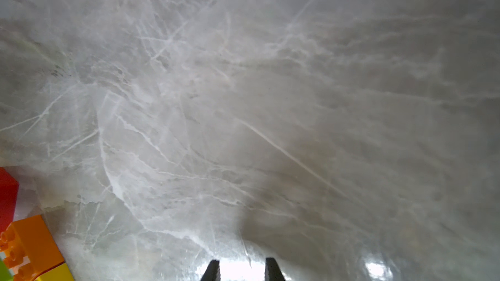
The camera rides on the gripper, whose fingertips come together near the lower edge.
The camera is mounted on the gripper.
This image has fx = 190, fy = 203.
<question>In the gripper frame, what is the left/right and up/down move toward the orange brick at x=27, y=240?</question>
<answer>181 mm left, 38 mm down</answer>
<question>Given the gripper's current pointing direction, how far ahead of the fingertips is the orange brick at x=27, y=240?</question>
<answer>51 mm</answer>
